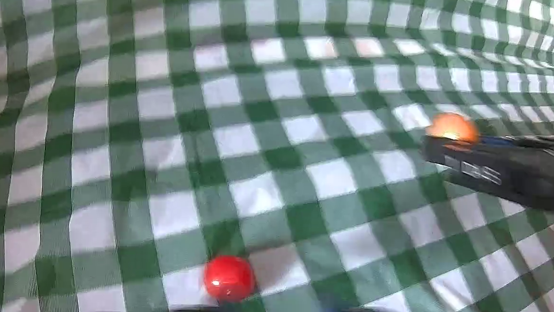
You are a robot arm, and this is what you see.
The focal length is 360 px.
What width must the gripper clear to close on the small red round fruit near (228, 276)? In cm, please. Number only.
3.1

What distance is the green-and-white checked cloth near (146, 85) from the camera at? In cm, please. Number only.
30.3

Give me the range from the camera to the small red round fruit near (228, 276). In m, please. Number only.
0.202

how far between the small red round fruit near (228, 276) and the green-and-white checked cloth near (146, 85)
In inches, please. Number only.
8.1

